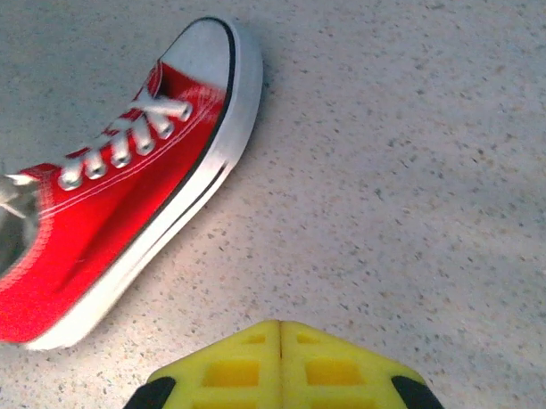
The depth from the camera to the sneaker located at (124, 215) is 203 mm.
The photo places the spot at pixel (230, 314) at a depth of 214 mm.
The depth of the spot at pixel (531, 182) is 179 mm.
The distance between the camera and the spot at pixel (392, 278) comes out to 189 mm.
